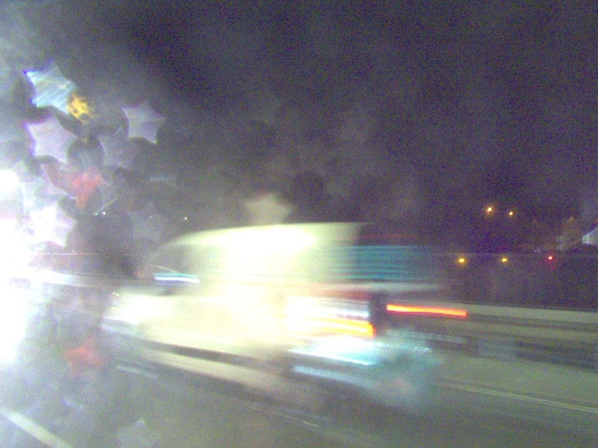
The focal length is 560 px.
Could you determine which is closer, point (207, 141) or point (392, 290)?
point (392, 290)

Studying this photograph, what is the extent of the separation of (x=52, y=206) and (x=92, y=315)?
53425mm

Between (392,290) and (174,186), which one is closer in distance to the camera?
(392,290)

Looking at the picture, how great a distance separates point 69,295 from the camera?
17.6 metres

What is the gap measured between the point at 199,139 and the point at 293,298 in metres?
76.8

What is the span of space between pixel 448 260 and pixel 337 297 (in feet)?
2.95

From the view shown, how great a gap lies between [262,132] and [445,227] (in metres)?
1.71

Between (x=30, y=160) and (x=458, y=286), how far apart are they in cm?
7802

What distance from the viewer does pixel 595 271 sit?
8.22 meters

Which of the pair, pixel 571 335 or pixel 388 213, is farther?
pixel 571 335

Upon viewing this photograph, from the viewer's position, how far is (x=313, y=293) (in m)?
4.45

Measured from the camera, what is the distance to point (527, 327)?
19.3ft

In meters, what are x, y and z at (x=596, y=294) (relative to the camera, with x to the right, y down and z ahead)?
(4.46, 1.03, 8.27)

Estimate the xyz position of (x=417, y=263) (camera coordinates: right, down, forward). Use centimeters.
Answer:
(87, 28, 408)

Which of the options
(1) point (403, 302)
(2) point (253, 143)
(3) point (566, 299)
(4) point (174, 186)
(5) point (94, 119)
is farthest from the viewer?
(4) point (174, 186)

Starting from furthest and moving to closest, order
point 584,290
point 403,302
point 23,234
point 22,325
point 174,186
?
1. point 174,186
2. point 23,234
3. point 22,325
4. point 584,290
5. point 403,302

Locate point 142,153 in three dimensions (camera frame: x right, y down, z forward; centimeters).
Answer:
(-2063, -896, 7438)

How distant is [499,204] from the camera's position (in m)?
27.7

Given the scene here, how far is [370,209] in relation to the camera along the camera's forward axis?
4241mm

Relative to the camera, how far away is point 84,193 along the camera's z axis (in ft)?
201

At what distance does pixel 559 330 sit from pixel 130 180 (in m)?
72.6

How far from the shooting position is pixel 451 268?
172 inches

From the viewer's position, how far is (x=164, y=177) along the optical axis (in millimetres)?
75453
